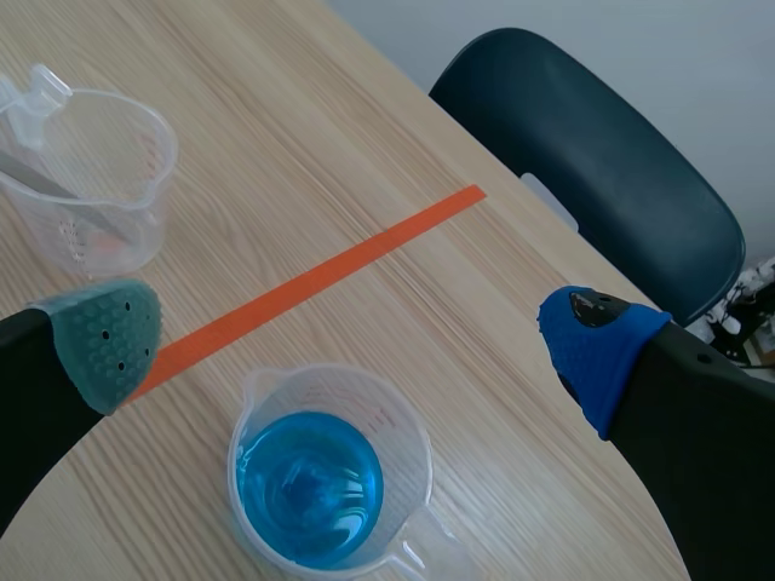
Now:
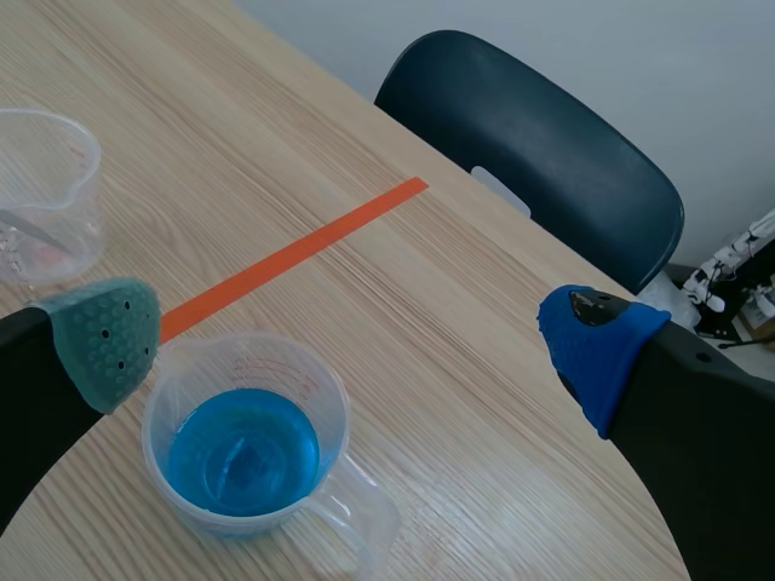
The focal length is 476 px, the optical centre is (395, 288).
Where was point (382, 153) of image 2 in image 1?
[440, 155]
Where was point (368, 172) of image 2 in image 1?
[427, 175]
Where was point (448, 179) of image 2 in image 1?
[505, 190]
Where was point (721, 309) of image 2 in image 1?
[736, 331]
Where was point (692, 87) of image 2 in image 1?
[742, 104]
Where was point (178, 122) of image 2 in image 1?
[237, 104]
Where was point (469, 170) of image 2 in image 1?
[520, 176]
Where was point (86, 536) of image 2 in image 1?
[144, 551]
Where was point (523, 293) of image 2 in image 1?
hidden
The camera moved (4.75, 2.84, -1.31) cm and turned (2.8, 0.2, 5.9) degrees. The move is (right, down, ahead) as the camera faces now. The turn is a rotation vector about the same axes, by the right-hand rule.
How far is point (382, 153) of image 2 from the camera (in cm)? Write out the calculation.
Same point in image 1: (440, 155)
Lens distortion: small
Without the rotation = (440, 155) rotated by (-2.8, -0.2, -5.9) degrees = (425, 176)
Disparity in x = 425 - 382 = 43 px
Pixels from centre = 425 - 395 = 30 px
Depth = (focal length * move right - pixels from centre * move ahead) / disparity = (476 * 4.75 - 30 * (-1.31)) / 43 = (2261 - (-39.3)) / 43 = 2300.3 / 43 = 53.5 cm
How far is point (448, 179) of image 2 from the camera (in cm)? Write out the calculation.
Same point in image 1: (505, 190)
Lens distortion: small
Without the rotation = (505, 190) rotated by (-2.8, -0.2, -5.9) degrees = (493, 204)
Disparity in x = 493 - 448 = 45 px
Pixels from centre = 493 - 395 = 98 px
Depth = (focal length * move right - pixels from centre * move ahead) / disparity = (476 * 4.75 - 98 * (-1.31)) / 45 = (2261 - (-128.38)) / 45 = 2389.38 / 45 = 53.1 cm
